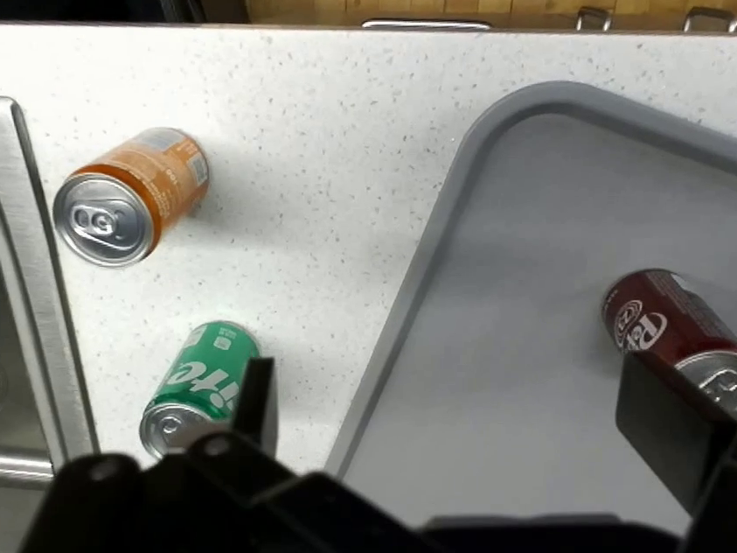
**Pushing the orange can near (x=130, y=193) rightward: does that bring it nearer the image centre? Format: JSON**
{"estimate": "yes"}

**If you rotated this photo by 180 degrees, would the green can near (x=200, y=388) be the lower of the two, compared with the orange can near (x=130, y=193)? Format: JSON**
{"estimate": "no"}

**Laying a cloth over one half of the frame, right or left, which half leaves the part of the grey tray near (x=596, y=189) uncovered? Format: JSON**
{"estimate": "left"}

